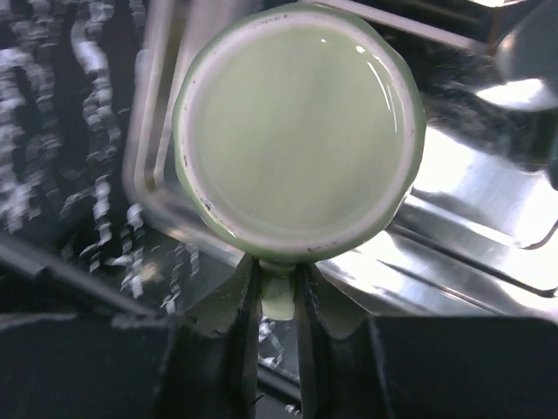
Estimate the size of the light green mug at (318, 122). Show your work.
Real size ≈ 7.7 cm
Endpoints: (188, 195), (410, 71)
Apparent size = √((410 - 188)² + (195 - 71)²) = 254 px
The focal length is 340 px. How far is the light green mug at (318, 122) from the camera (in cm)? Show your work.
Depth = focal length × real size / apparent size = 340 × 7.7 / 254 = 10.3 cm
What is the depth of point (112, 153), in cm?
25.7
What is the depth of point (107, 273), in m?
0.293
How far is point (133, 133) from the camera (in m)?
0.236
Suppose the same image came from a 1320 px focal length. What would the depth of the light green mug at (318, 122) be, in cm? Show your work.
Depth = focal length × real size / apparent size = 1320 × 7.7 / 254 = 40.0 cm
